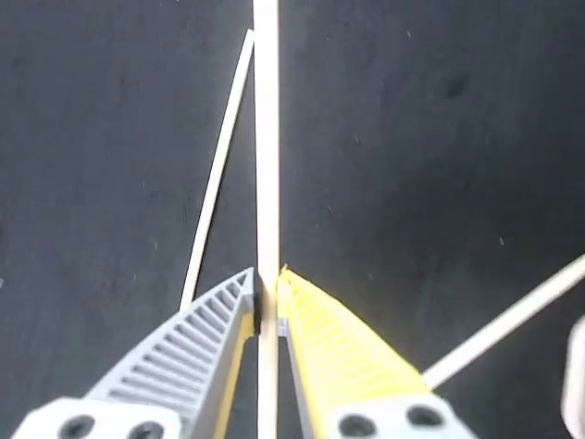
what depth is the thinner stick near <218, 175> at approx. 231 millimeters
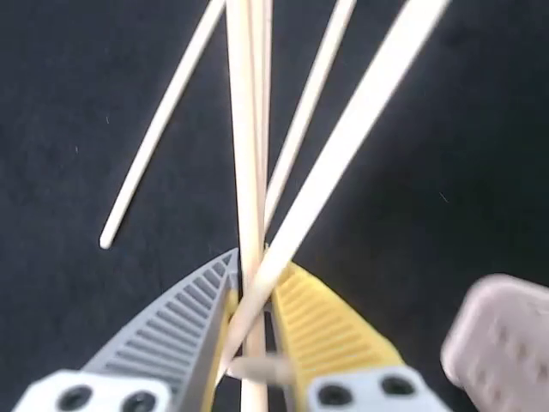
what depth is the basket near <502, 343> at approx. 197 millimeters
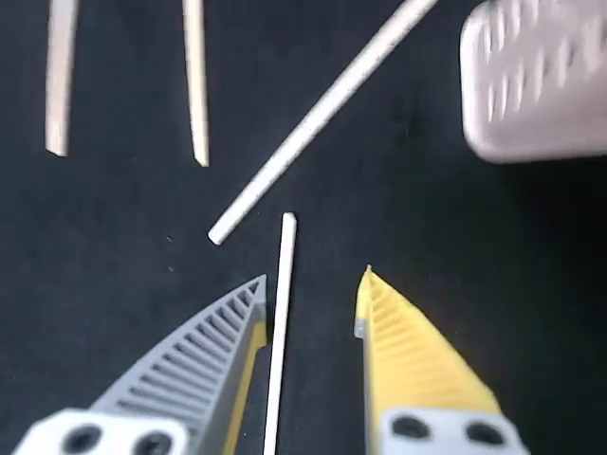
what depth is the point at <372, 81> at approx. 217 millimeters
